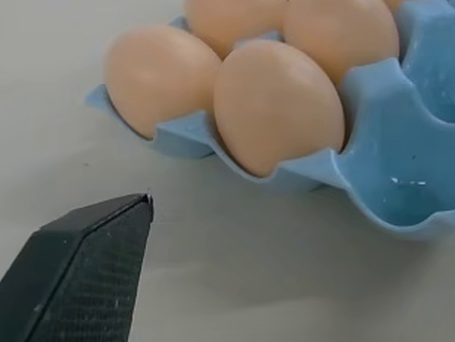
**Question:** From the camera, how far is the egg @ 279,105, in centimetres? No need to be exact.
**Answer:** The camera is 17 centimetres from the egg @ 279,105.

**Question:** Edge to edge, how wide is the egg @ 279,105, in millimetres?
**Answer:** Roughly 39 millimetres.

